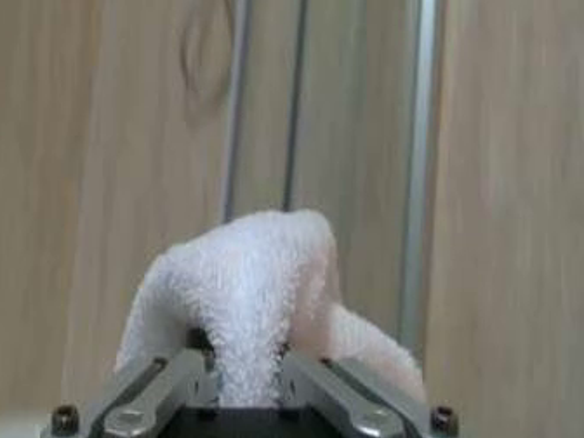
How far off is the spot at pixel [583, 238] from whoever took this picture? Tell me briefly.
About 854 mm from the camera.
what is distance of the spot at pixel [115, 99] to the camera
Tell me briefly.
Estimated at 1345 mm.
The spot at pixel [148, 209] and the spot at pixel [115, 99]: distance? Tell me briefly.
Roughly 254 mm.
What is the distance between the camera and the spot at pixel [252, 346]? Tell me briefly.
The spot at pixel [252, 346] sits about 192 mm away.
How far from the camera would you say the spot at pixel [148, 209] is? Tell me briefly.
That's 1245 mm.
